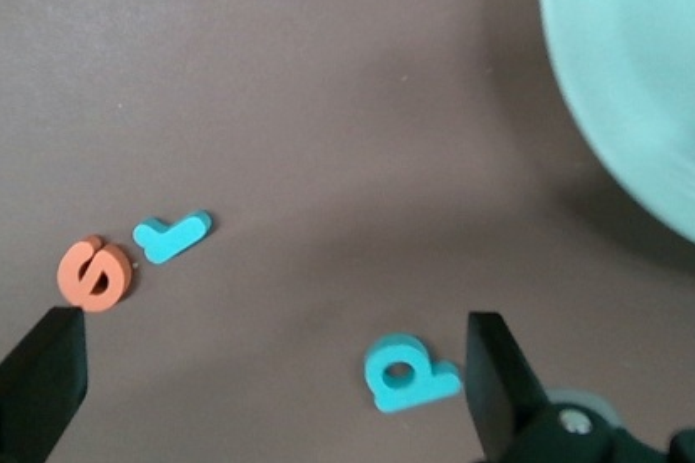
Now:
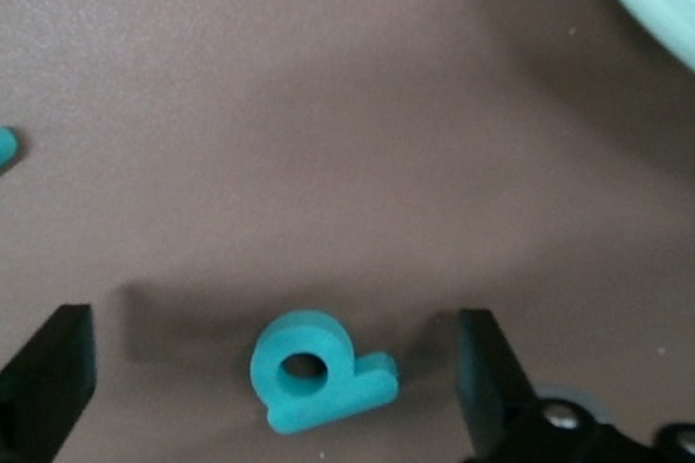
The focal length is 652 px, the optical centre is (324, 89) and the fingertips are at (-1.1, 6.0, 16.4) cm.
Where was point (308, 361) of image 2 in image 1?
[403, 367]
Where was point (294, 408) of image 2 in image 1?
[392, 396]
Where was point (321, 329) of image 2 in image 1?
[410, 347]
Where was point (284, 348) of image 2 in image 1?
[387, 358]
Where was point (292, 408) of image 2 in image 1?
[391, 396]
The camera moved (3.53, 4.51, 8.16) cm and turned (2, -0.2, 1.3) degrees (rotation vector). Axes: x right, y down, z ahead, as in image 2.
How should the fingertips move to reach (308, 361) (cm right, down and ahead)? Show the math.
Match in image 1: (403, 367)
Lens distortion: small
With the camera's turn undone = (403, 367) rotated by (-2, 0.2, -1.3) degrees = (413, 393)
Parallax in x = 413 - 308 = 105 px
Pixels from centre = 413 - 324 = 89 px
Depth = (focal length × move right - pixels from centre × move ahead) / parallax = (652 × 3.53 - 89 × 8.16) / 105 = (2301.56 - 726.24) / 105 = 1575.32 / 105 = 15.0 cm
Right of the camera = (x - centre x) × depth / focal length = (308 - 324) × 15.0 / 652 = -0.4 cm
Down from the camera = (y - centre y) × depth / focal length = (361 - 89) × 15.0 / 652 = 6.3 cm
From the fingertips = (right, down, depth) - fingertips = (-0.4, 6.3, 15.0) - (-1.1, 6.0, 16.4) = (0.7, 0.3, -1.4) cm
If I closed now, would that point be between the fingertips? yes
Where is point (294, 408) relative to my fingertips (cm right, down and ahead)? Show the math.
Match in image 1: (392, 396)
Lens distortion: small
With the camera's turn undone = (392, 396) rotated by (-2, 0.2, -1.3) degrees = (403, 423)
Parallax in x = 403 - 294 = 109 px
Pixels from centre = 403 - 324 = 79 px
Depth = (focal length × move right - pixels from centre × move ahead) / parallax = (652 × 3.53 - 79 × 8.16) / 109 = (2301.56 - 644.64) / 109 = 1656.92 / 109 = 15.2 cm
Right of the camera = (x - centre x) × depth / focal length = (294 - 324) × 15.2 / 652 = -0.7 cm
Down from the camera = (y - centre y) × depth / focal length = (408 - 89) × 15.2 / 652 = 7.4 cm
From the fingertips = (right, down, depth) - fingertips = (-0.7, 7.4, 15.2) - (-1.1, 6.0, 16.4) = (0.4, 1.4, -1.2) cm
If I closed now, would that point be between the fingertips? maybe
